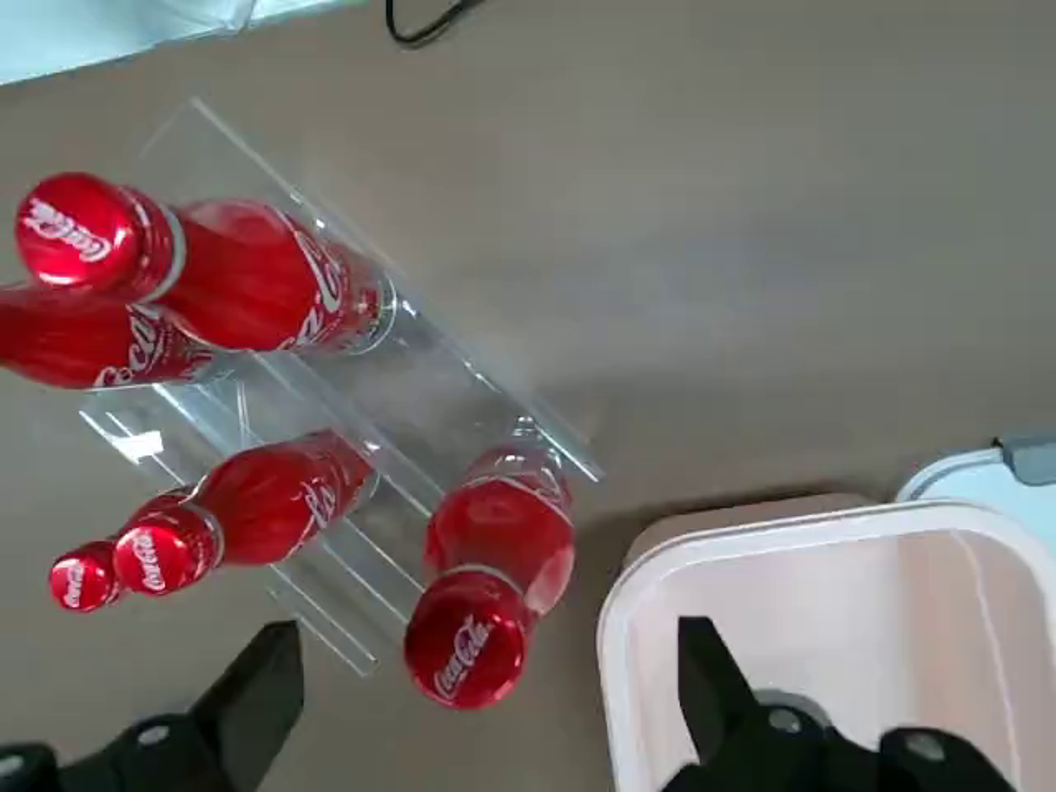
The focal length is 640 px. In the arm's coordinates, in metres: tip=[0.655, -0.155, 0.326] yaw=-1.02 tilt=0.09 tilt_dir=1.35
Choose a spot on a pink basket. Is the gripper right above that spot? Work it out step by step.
Pink basket: at (825, 662)
Going straight down, the gripper lands at: (495, 622)
Offset right in the image ≈ 0.201 m
Offset up in the image ≈ -0.158 m
Image right, in the arm's axes = (cos(yaw), sin(yaw)) = (cos(-1.02), sin(-1.02)) = (0.523, -0.852)
Image up, in the arm's axes = (-sin(yaw), cos(yaw)) = (0.852, 0.523)
Move = offset right × image right + offset up × image up = 0.201 × (0.523, -0.852) + (-0.158) × (0.852, 0.523) = (-0.029, -0.254) m
Target = tip + move = (0.655, -0.155) + (-0.029, -0.254) = (0.626, -0.409) m
Length of the move = √((-0.029)² + (-0.254)²) = 0.256 m
Lined up (within 0.02 m)? 0.256 ≥ 0.02, so no
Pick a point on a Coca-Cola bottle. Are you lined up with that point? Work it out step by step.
Coca-Cola bottle: at (490, 578)
Going straight down, the gripper lands at: (495, 622)
Offset right in the image ≈ -0.001 m
Offset up in the image ≈ 0.011 m
Image right, in the arm's axes = (cos(yaw), sin(yaw)) = (cos(-1.02), sin(-1.02)) = (0.523, -0.852)
Image up, in the arm's axes = (-sin(yaw), cos(yaw)) = (0.852, 0.523)
Move = offset right × image right + offset up × image up = -0.001 × (0.523, -0.852) + 0.011 × (0.852, 0.523) = (0.009, 0.007) m
Target = tip + move = (0.655, -0.155) + (0.009, 0.007) = (0.664, -0.148) m
Length of the move = √(0.009² + 0.007²) = 0.011 m
Lined up (within 0.02 m)? 0.011 < 0.02, so yes
